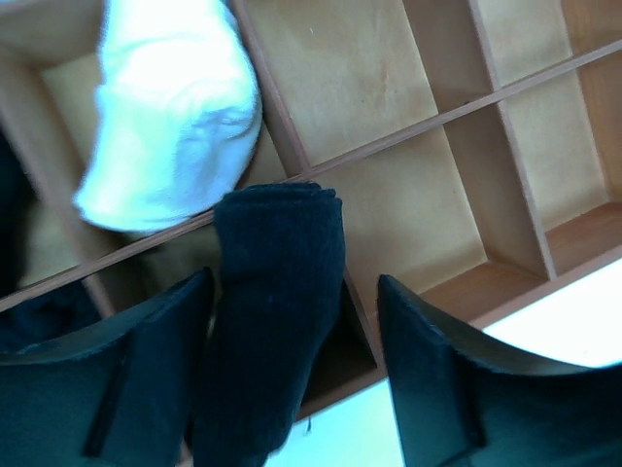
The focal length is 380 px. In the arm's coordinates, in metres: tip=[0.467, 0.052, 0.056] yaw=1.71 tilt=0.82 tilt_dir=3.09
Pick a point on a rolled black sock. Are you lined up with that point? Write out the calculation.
Rolled black sock: pixel (277, 263)
Going straight down, the gripper lands at: (294, 281)
Gap right in the image ≈ -0.010 m
Gap up in the image ≈ 0.011 m
Image right, in the arm's axes = (cos(yaw), sin(yaw)) = (cos(1.71), sin(1.71)) = (-0.139, 0.990)
Image up, in the arm's axes = (-sin(yaw), cos(yaw)) = (-0.990, -0.139)
Move = gap right * image right + gap up * image up = -0.010 * (-0.139, 0.990) + 0.011 * (-0.990, -0.139) = (-0.009, -0.011) m
Goal = tip + move = (0.467, 0.052) + (-0.009, -0.011) = (0.458, 0.041) m
Length of the move = sqrt((-0.009)^2 + (-0.011)^2) = 0.014 m
Lined up (within 0.02 m)? 0.014 < 0.02, so yes
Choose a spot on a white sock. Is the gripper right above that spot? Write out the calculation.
White sock: pixel (170, 117)
Going straight down, the gripper lands at: (294, 281)
Gap right in the image ≈ -0.044 m
Gap up in the image ≈ 0.060 m
Image right, in the arm's axes = (cos(yaw), sin(yaw)) = (cos(1.71), sin(1.71)) = (-0.139, 0.990)
Image up, in the arm's axes = (-sin(yaw), cos(yaw)) = (-0.990, -0.139)
Move = gap right * image right + gap up * image up = -0.044 * (-0.139, 0.990) + 0.060 * (-0.990, -0.139) = (-0.053, -0.052) m
Goal = tip + move = (0.467, 0.052) + (-0.053, -0.052) = (0.414, 0.000) m
Length of the move = sqrt((-0.053)^2 + (-0.052)^2) = 0.074 m
Lined up (within 0.02 m)? 0.074 >= 0.02, so no
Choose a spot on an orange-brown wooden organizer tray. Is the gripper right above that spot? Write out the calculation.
Orange-brown wooden organizer tray: pixel (340, 78)
Going straight down, the gripper lands at: (294, 281)
Gap right in the image ≈ 0.027 m
Gap up in the image ≈ 0.090 m
Image right, in the arm's axes = (cos(yaw), sin(yaw)) = (cos(1.71), sin(1.71)) = (-0.139, 0.990)
Image up, in the arm's axes = (-sin(yaw), cos(yaw)) = (-0.990, -0.139)
Move = gap right * image right + gap up * image up = 0.027 * (-0.139, 0.990) + 0.090 * (-0.990, -0.139) = (-0.093, 0.014) m
Goal = tip + move = (0.467, 0.052) + (-0.093, 0.014) = (0.374, 0.066) m
Length of the move = sqrt((-0.093)^2 + 0.014^2) = 0.094 m
Lined up (within 0.02 m)? 0.094 >= 0.02, so no
